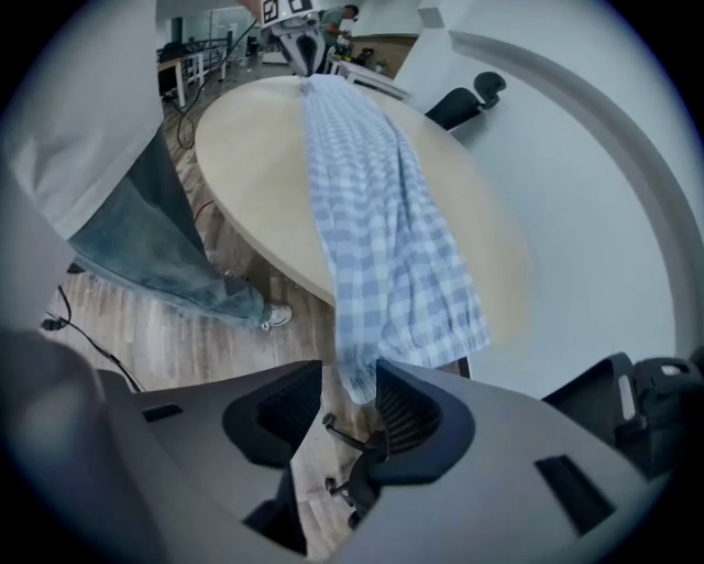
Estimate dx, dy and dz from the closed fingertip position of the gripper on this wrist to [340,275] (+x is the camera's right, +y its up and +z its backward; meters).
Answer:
(0.001, 0.056, -0.018)

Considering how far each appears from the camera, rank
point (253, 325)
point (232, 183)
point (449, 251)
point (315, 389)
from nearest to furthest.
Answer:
point (315, 389) < point (232, 183) < point (449, 251) < point (253, 325)

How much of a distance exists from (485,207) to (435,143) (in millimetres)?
235

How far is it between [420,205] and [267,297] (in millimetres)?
770

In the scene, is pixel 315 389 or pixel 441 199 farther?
pixel 441 199

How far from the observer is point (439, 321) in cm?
12.9

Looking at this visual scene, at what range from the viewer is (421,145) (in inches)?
12.02

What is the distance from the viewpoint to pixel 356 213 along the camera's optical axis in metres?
0.146

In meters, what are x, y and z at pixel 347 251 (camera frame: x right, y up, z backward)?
(-0.001, 0.022, -0.131)

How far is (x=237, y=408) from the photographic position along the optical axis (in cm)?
4.6

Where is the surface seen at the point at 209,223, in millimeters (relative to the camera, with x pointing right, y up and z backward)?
(-812, 331, -776)

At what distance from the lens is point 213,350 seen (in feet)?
1.982

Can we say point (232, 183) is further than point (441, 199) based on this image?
No

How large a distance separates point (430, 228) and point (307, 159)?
0.159m

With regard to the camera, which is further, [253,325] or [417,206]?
[253,325]

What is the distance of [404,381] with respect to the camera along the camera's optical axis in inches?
2.93

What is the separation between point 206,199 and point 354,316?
128.9 cm

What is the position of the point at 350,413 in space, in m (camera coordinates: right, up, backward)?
(0.008, -0.651, -0.680)

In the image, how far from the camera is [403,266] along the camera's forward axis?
14.0cm

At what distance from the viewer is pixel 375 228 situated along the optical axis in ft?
0.471

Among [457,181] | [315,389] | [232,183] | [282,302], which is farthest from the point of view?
[282,302]

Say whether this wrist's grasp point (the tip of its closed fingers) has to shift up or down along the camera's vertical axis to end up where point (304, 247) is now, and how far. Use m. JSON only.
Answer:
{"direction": "up", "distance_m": 0.078}

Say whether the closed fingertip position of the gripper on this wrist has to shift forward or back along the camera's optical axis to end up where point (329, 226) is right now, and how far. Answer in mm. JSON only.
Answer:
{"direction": "forward", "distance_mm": 30}

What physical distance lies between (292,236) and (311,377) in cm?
10.3

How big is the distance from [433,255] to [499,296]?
0.163 meters

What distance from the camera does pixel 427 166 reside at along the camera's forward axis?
26.0 centimetres

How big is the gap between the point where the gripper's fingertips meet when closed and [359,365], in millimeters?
15
